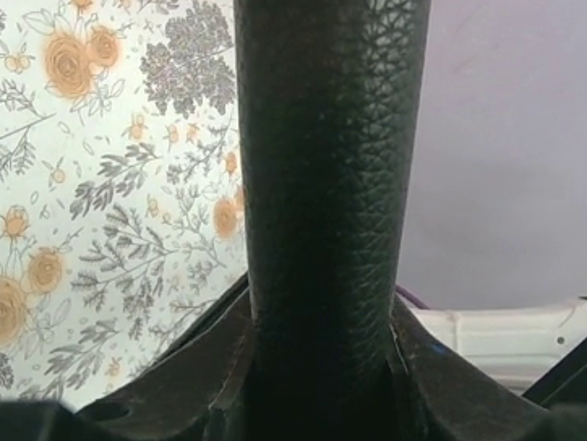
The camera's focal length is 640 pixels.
Tell me which of the spot at (151, 81) and the spot at (81, 339) sits nearer to the lens.
spot at (81, 339)
Guess how far the spot at (141, 195) is from the lens. Report lengths in metres. Digits only.
0.511
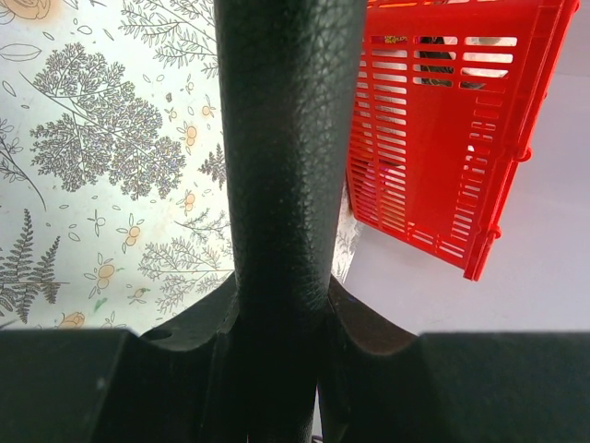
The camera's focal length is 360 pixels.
Tell me which of the spot at (131, 140) and the spot at (259, 243) sits nearer to the lens.
spot at (259, 243)
Guess how far the spot at (335, 414) is from the lens. Report lengths in metres. Digits only.
0.075
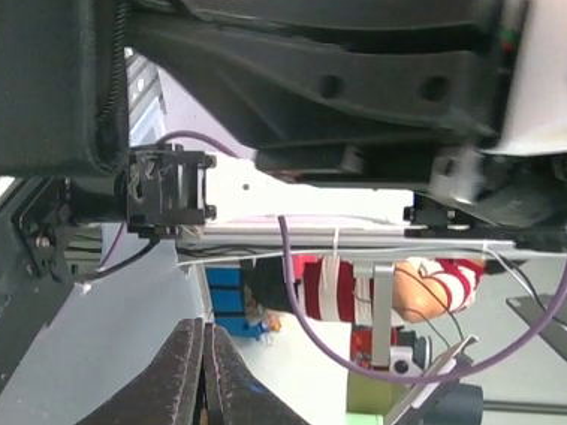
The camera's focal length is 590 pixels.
Tell me which of the spot at (237, 225) and the spot at (346, 271) sits nearer to the lens.
spot at (237, 225)
Guess how far the spot at (469, 106) is from the lens. Report lengths in metres. Digits only.
0.180
